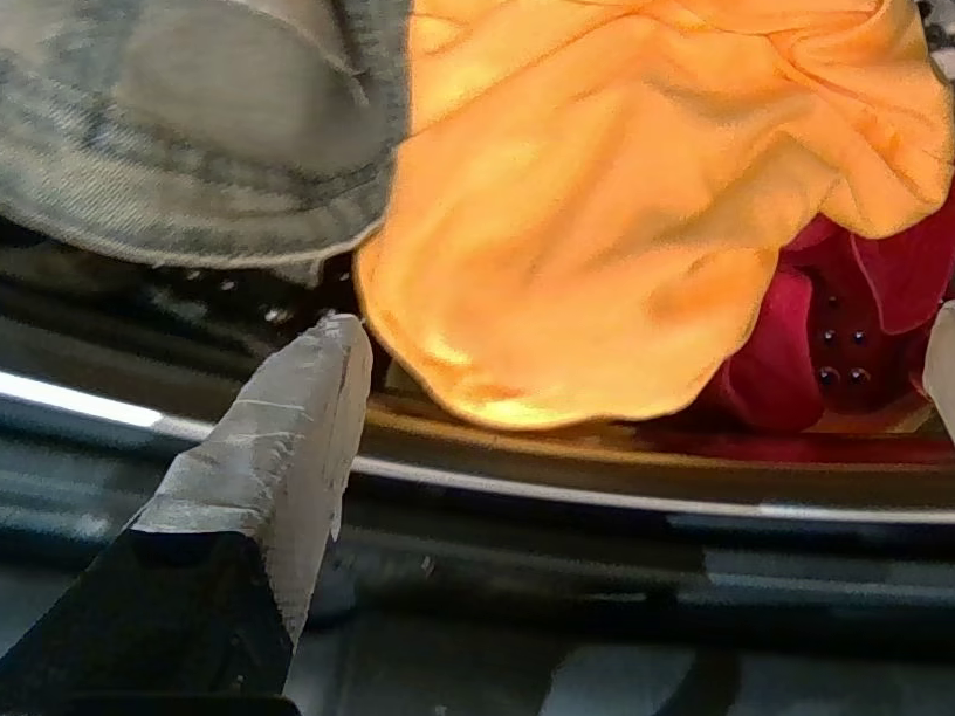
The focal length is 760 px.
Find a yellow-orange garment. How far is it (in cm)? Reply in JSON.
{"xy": [681, 91], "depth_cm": 15.9}
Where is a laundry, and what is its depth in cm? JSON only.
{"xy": [141, 85], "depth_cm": 14.5}
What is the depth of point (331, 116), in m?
0.17
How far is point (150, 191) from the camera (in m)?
0.15
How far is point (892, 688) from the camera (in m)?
0.16
